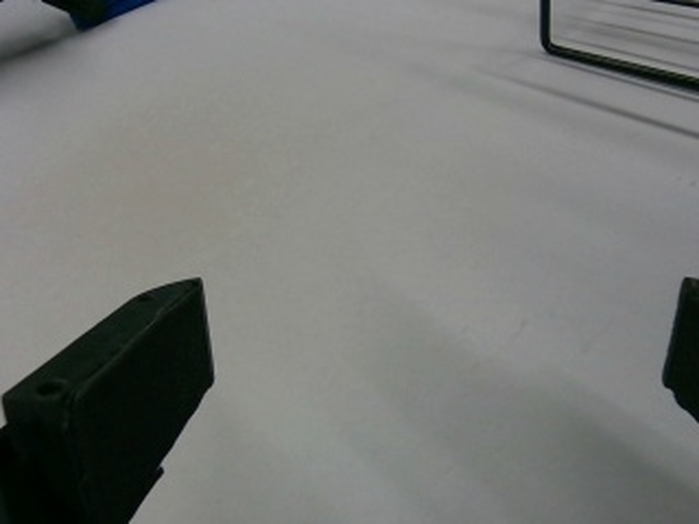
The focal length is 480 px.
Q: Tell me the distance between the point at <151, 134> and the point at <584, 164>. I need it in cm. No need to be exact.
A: Estimated: 23 cm.
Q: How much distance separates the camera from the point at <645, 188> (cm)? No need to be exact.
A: Depth: 16 cm.
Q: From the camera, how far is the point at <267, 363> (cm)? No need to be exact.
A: Looks like 16 cm.
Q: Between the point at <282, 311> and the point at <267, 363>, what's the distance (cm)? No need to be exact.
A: They're about 2 cm apart.
